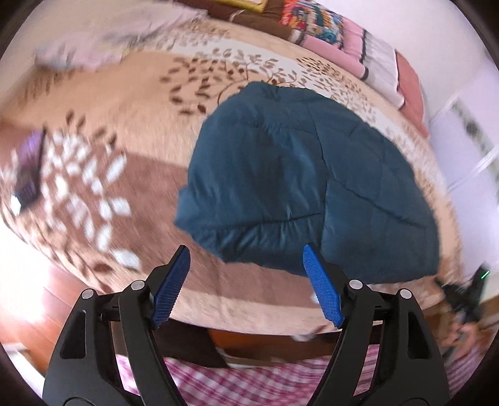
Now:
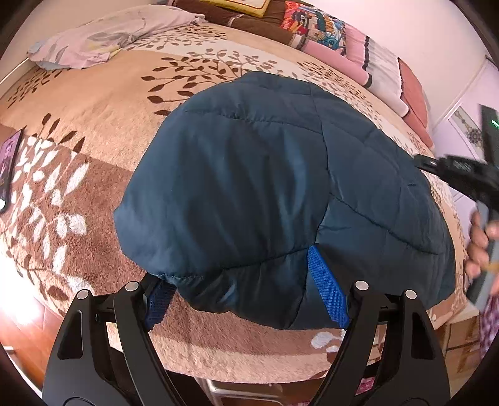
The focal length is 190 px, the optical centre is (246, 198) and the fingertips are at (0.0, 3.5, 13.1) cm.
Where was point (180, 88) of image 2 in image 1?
[197, 90]
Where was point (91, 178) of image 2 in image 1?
[130, 168]
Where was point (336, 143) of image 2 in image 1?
[328, 139]
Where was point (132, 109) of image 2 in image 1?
[156, 109]
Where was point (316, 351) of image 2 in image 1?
[317, 305]
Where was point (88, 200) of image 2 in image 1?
[130, 186]
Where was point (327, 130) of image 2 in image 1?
[320, 129]
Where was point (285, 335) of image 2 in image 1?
[293, 287]
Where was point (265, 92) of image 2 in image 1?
[271, 103]
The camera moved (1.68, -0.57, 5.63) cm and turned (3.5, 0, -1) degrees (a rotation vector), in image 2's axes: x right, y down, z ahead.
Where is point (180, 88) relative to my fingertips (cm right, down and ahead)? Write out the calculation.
In image 1: (197, 90)
Lens distortion: too large to triangulate
Estimated depth ≈ 24.6 cm
Right of the camera ≈ -10.2 cm
Down from the camera ≈ -17.0 cm
Offset = (right, down, depth) - fingertips = (-10.2, -17.0, 24.6) - (0.0, 3.5, 13.1) = (-10.2, -20.5, 11.5) cm
Is that point where the fingertips would close? no
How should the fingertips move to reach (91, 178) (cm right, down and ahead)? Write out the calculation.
In image 1: (130, 168)
Lens distortion: too large to triangulate
Estimated depth ≈ 14.5 cm
Right of the camera ≈ -15.8 cm
Down from the camera ≈ -2.1 cm
Offset = (right, down, depth) - fingertips = (-15.8, -2.1, 14.5) - (0.0, 3.5, 13.1) = (-15.8, -5.6, 1.4) cm
Is that point where the fingertips would close? no
